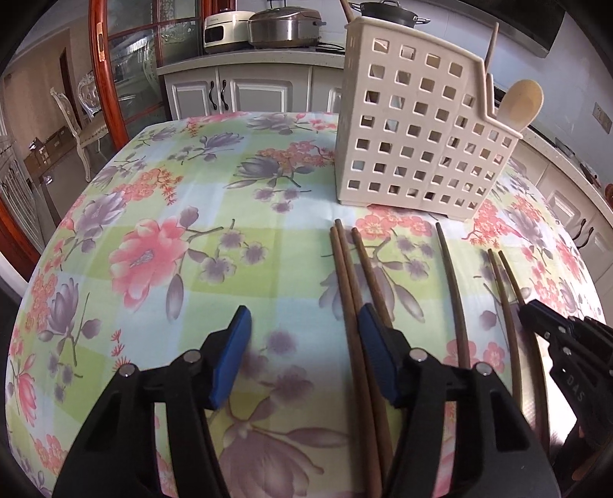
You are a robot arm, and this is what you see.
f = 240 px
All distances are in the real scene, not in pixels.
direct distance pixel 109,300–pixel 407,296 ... 21.3 centimeters.
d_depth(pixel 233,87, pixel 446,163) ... 52.5 centimeters.
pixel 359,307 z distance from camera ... 13.4 centimeters.
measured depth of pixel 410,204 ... 18.7 centimeters.
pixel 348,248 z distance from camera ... 16.2 centimeters.
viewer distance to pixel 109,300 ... 12.7 centimeters.
